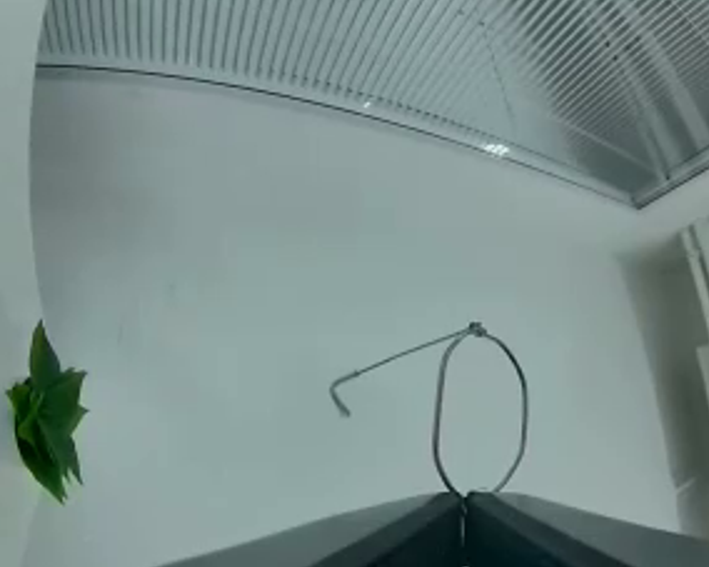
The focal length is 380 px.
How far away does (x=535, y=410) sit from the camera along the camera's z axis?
99.7 cm

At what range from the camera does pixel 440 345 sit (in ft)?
3.212

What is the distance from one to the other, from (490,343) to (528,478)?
0.414m

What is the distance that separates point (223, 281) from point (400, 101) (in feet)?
1.802

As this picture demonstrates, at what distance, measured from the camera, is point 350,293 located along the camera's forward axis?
3.121ft

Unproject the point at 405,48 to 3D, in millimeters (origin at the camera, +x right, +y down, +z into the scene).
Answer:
(74, -452, 669)

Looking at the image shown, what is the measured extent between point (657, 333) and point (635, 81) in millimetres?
1284

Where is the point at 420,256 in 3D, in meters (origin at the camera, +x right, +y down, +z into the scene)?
(0.183, -0.079, 1.060)

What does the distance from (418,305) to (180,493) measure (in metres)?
0.694

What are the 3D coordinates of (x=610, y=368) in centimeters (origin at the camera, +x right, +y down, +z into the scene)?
(94.8, 32.4, 117.3)

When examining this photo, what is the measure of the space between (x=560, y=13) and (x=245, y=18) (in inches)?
22.03

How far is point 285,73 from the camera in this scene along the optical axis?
0.728 m

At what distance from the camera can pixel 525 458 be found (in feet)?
3.045

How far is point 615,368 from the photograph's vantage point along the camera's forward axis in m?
1.180

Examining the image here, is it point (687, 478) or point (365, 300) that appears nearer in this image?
point (365, 300)

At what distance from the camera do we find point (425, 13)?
1.953 ft

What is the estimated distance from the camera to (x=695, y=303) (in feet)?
4.541

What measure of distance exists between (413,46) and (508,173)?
46.2cm

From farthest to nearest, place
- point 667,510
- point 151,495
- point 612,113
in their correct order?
point 667,510 → point 612,113 → point 151,495

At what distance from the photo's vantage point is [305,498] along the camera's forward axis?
748 mm

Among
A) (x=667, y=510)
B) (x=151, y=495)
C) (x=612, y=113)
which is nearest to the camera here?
(x=151, y=495)

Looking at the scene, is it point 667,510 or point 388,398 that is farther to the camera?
point 667,510
